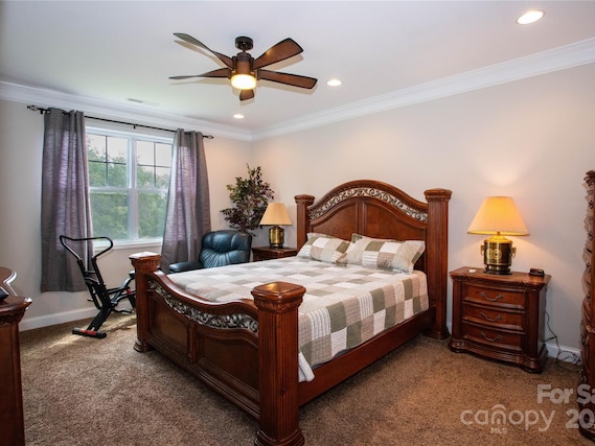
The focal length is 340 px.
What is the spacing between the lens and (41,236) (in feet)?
12.4

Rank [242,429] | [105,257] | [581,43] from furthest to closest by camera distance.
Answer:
[105,257] → [581,43] → [242,429]

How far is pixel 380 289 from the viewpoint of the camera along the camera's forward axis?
8.50 ft

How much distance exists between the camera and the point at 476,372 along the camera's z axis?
8.40 feet

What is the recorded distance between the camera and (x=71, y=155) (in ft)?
12.7

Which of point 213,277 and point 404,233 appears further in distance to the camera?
point 404,233

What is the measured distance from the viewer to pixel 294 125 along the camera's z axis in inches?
194

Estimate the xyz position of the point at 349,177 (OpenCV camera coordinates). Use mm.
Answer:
(669, -585, 4270)

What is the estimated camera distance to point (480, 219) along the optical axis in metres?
2.77

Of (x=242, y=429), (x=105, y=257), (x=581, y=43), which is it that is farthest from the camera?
(x=105, y=257)

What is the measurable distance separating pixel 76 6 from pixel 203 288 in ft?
6.65

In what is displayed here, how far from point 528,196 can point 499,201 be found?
38cm

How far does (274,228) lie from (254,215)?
1.58ft

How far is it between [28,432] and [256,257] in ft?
10.1

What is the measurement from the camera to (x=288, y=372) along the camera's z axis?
5.68ft

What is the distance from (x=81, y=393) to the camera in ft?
7.92

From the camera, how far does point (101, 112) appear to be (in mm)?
4155

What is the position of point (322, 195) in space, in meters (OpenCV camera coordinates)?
(0.35, -0.37, 4.61)

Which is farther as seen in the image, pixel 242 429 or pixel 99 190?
pixel 99 190

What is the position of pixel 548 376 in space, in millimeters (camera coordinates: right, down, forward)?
(1892, 1157, 2472)

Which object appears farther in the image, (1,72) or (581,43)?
(1,72)

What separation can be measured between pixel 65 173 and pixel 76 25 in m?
1.92

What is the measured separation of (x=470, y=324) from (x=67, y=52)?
4.07m
